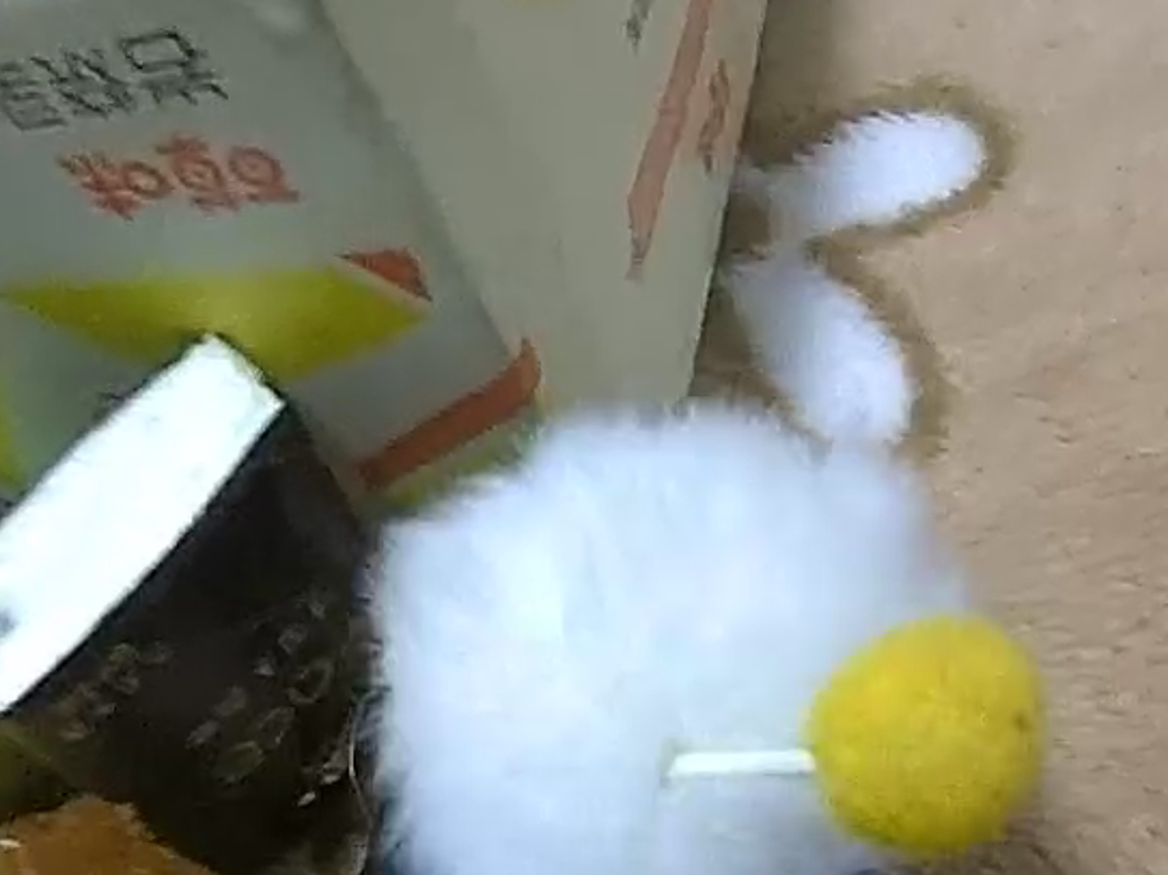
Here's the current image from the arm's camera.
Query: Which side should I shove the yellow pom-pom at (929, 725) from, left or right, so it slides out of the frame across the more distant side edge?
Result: Right
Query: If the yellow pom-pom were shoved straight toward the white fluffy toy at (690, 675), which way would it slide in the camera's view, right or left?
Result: Left
